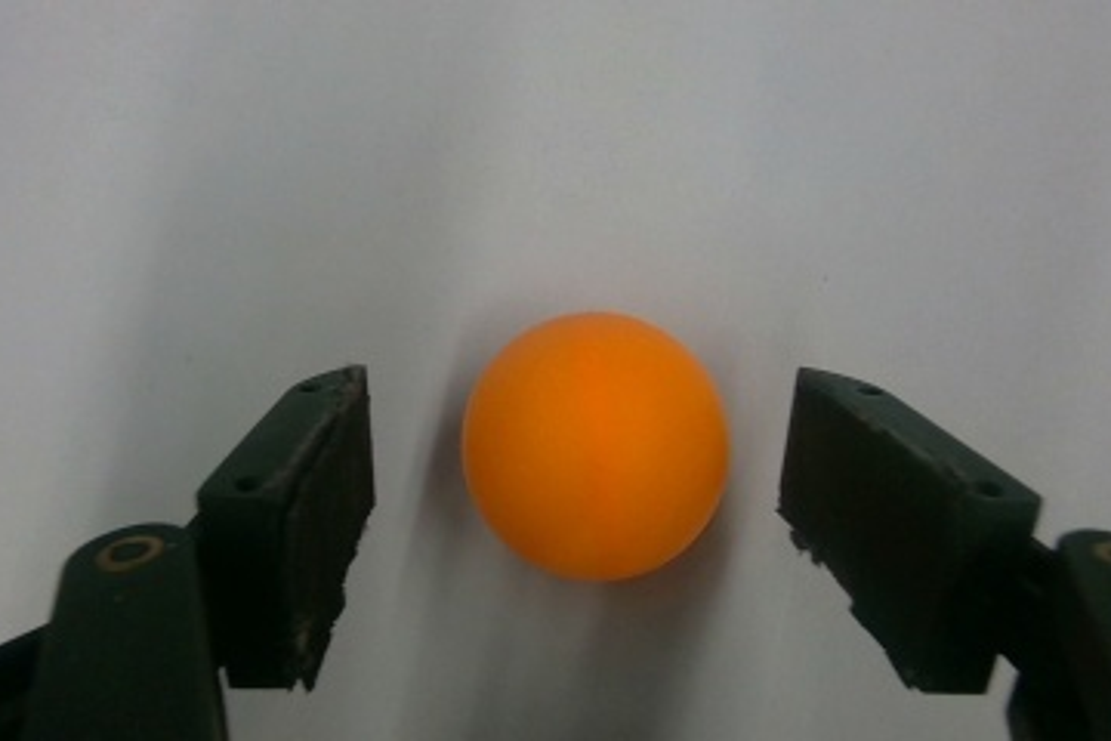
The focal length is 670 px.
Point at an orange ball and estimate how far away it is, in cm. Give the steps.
Location: (597, 446)
Edge pixels: (595, 313), (595, 578)
Size in the image = 578 − 313 = 265 px
True size ≈ 4.0 cm
Distance = focal length × true size ÷ size in the image = 670 × 4.0 ÷ 265 = 10.1 cm
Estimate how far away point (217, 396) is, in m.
0.14
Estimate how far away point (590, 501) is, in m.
0.10
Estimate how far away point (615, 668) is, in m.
0.13
